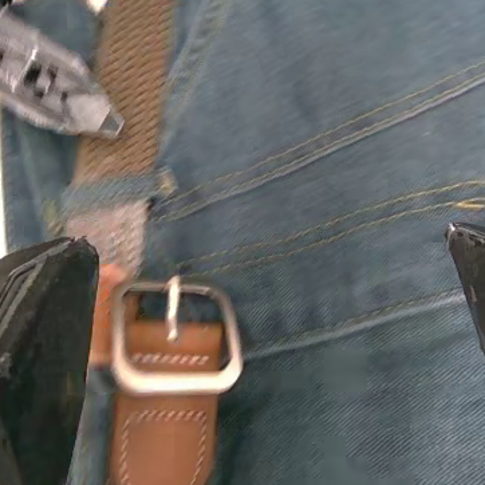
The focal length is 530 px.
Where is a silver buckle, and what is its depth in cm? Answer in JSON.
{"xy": [135, 381], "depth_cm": 15.9}
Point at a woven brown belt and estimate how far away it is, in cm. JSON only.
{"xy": [162, 448], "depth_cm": 16.7}
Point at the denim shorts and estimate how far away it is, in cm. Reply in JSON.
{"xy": [413, 55], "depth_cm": 24.0}
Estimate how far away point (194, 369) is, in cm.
17.4
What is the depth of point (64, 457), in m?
0.07
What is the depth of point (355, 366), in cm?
18.8
